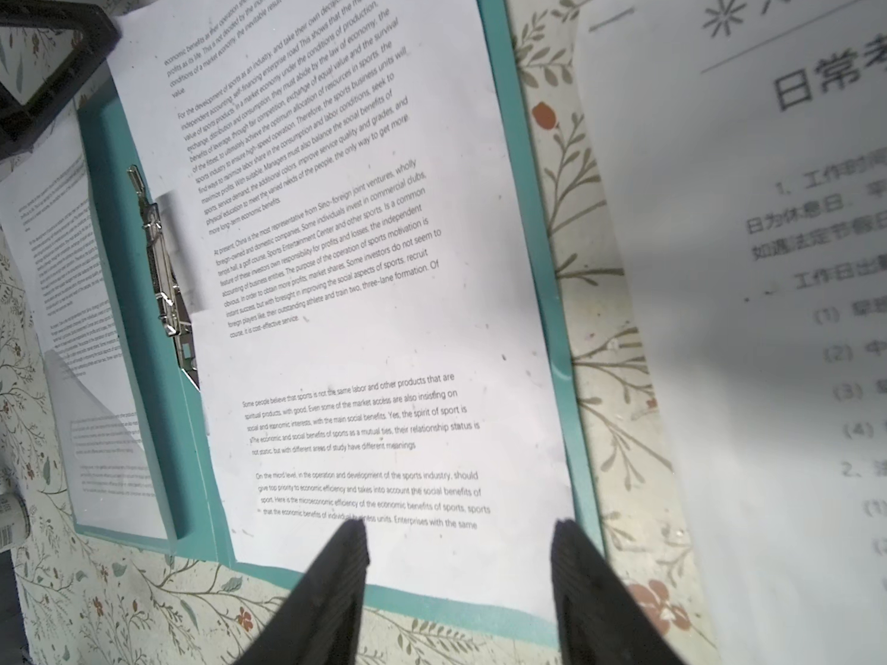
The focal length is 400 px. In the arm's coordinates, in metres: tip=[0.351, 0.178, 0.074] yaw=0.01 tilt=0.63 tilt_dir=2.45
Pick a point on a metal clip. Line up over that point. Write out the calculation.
Metal clip: at (169, 299)
Spot straight below the gripper: (538, 445)
Offset right in the picture ≈ -0.221 m
Offset up in the picture ≈ 0.047 m
Picture right, in the arm's axes = (cos(yaw), sin(yaw)) = (cos(0.01), sin(0.01)) = (1.000, 0.010)
Picture up, in the arm's axes = (-sin(yaw), cos(yaw)) = (-0.010, 1.000)
Move = offset right × picture right + offset up × picture up = -0.221 × (1.000, 0.010) + 0.047 × (-0.010, 1.000) = (-0.221, 0.045) m
Goal = tip + move = (0.351, 0.178) + (-0.221, 0.045) = (0.130, 0.223) m
Distance to move = √((-0.221)² + 0.045²) = 0.226 m
Lined up before the move (within 0.02 m)? 0.226 ≥ 0.02, so no
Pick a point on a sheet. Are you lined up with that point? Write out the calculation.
Sheet: at (304, 86)
Spot straight below the gripper: (538, 445)
Offset right in the picture ≈ -0.109 m
Offset up in the picture ≈ 0.140 m
Picture right, in the arm's axes = (cos(yaw), sin(yaw)) = (cos(0.01), sin(0.01)) = (1.000, 0.010)
Picture up, in the arm's axes = (-sin(yaw), cos(yaw)) = (-0.010, 1.000)
Move = offset right × picture right + offset up × picture up = -0.109 × (1.000, 0.010) + 0.140 × (-0.010, 1.000) = (-0.110, 0.139) m
Goal = tip + move = (0.351, 0.178) + (-0.110, 0.139) = (0.241, 0.317) m
Distance to move = √((-0.110)² + 0.139²) = 0.177 m
Lined up (within 0.02 m)? 0.177 ≥ 0.02, so no
